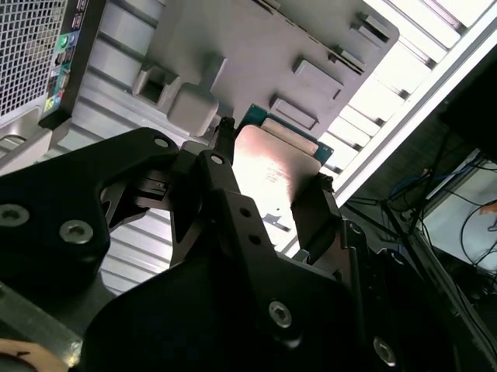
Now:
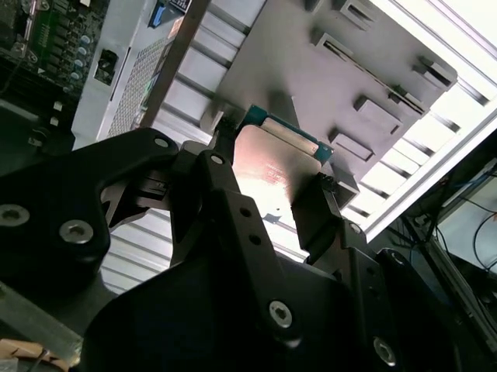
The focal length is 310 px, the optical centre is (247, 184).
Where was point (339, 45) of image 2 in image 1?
out of view
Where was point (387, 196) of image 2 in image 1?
[340, 171]
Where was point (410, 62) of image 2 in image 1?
[348, 19]
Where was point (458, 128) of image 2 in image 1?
[408, 94]
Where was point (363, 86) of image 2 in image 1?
[300, 47]
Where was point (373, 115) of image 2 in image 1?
[312, 79]
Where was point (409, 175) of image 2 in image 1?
[361, 148]
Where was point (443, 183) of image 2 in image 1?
[428, 175]
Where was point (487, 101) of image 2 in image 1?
[435, 64]
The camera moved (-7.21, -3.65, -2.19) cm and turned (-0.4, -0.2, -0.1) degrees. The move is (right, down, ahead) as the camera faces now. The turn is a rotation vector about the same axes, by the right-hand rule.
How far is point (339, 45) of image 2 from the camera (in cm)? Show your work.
Match in image 1: out of view, so can't triangulate
Depth by eye ≈ 29.9 cm
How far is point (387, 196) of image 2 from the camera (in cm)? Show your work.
Match in image 1: (340, 171)
Lens distortion: small
Corrected for the turn = (340, 171) rotated by (0.4, 0.2, 0.1) degrees = (341, 169)
Disparity in x = 341 - 387 = -46 px
Pixels from centre = 341 - 247 = 94 px
Depth = (focal length × move right - pixels from centre × move ahead) / disparity = (310 × (-7.21) - 94 × (-2.19)) / (-46) = (-2235.1 - (-205.86)) / (-46) = -2029.24 / (-46) = 44.1 cm
